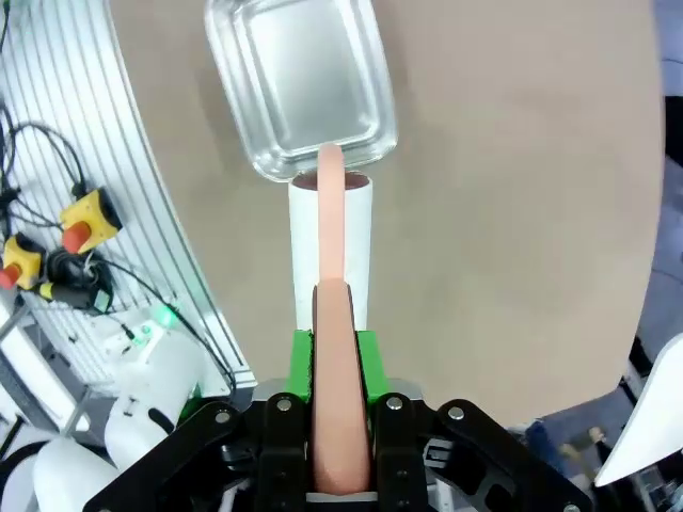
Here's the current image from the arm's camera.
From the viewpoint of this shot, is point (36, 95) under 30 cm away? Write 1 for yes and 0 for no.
0

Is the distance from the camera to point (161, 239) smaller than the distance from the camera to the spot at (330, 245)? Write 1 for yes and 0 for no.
0

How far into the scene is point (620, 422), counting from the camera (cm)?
As far as I can tell, point (620, 422) is 196.7 cm from the camera.

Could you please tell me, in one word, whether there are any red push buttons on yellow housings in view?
Yes

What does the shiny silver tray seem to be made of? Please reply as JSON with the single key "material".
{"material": "metal"}

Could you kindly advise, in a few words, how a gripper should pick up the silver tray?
Grip the rim, keeping it level

